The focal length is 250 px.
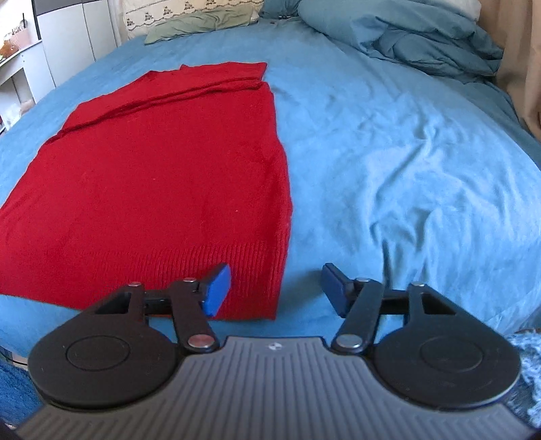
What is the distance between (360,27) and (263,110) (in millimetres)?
440

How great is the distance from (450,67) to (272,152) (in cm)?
62.9

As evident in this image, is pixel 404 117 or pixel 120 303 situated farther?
pixel 404 117

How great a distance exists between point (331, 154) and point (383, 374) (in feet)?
0.76

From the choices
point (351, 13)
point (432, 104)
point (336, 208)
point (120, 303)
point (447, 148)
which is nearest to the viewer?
point (120, 303)

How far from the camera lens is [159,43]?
1045 millimetres

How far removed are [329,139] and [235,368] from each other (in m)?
0.26

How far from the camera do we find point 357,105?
0.34 meters

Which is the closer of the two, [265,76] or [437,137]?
[437,137]

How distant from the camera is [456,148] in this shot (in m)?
0.27

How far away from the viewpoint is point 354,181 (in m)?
0.22

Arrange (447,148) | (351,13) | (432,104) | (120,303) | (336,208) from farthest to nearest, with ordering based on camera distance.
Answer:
(351,13) → (432,104) → (447,148) → (336,208) → (120,303)

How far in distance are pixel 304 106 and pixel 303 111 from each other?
0.061ft

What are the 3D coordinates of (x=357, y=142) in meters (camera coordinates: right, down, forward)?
(0.094, -0.085, 0.266)

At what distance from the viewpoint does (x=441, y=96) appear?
0.38 metres

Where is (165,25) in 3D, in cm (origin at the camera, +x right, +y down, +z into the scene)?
(-65.5, -114.9, 107.0)

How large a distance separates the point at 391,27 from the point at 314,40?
328 mm

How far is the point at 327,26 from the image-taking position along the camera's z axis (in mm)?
652

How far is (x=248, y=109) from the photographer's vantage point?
33.1 centimetres

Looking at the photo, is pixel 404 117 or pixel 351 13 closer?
pixel 404 117

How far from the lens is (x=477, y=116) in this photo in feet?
1.10

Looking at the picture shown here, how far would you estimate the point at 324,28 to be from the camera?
67.8cm

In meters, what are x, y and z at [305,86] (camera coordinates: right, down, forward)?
(0.054, -0.232, 0.400)
